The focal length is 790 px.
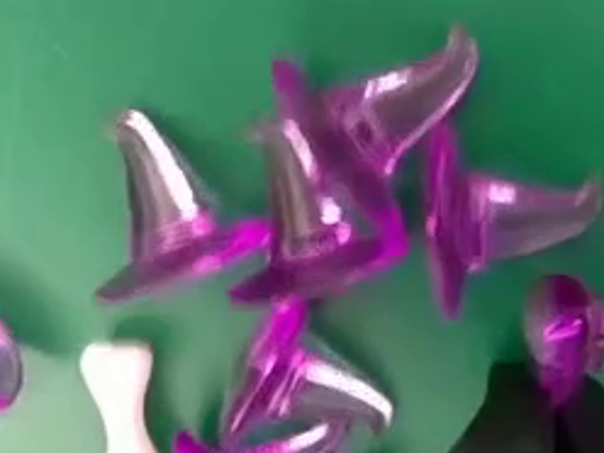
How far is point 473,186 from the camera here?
0.10 m

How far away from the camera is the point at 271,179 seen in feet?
0.34

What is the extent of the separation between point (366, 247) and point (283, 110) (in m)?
0.02

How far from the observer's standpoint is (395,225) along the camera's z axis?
10.0cm

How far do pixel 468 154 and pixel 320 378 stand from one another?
37mm

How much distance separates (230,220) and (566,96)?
4.6 cm

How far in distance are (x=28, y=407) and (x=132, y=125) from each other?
0.05 meters

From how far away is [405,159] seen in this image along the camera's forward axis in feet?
0.32

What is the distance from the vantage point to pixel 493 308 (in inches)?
4.06

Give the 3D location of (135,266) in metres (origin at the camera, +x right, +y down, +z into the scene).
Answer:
(-0.021, 0.005, 0.112)

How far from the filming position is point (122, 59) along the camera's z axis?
0.10 m

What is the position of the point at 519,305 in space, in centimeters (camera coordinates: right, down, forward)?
(2.9, 1.0, 10.2)

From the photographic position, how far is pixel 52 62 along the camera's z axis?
10.6 centimetres

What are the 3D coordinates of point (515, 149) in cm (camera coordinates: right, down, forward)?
(2.6, -1.0, 9.6)

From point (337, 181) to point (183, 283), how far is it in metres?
0.03

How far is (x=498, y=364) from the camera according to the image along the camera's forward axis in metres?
0.10

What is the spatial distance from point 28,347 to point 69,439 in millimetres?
16

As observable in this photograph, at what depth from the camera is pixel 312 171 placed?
10.0cm
